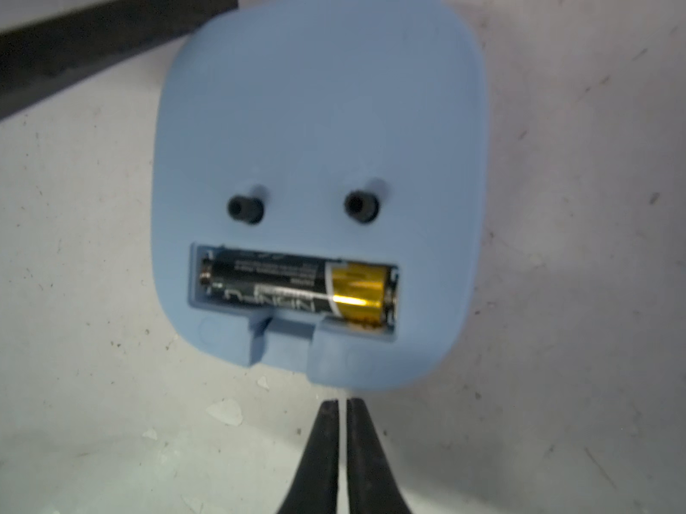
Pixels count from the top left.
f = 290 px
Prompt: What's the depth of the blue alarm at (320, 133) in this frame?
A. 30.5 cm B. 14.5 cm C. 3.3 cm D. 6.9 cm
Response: D

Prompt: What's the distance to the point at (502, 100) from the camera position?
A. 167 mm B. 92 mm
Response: B

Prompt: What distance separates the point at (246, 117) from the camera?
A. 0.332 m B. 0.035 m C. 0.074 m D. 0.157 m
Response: C

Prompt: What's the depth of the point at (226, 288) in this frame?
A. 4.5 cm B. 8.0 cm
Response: B

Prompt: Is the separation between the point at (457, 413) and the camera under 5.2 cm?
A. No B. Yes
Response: A

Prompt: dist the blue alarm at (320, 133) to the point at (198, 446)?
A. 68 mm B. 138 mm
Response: B

